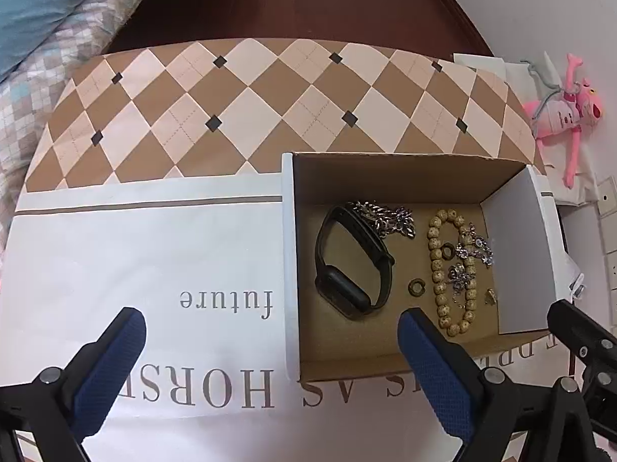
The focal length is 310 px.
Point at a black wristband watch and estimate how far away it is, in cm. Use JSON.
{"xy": [333, 283], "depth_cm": 18.0}
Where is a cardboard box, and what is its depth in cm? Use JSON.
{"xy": [503, 197], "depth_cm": 19.3}
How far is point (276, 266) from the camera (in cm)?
21.9
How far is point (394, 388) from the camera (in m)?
0.184
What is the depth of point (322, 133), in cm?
25.6
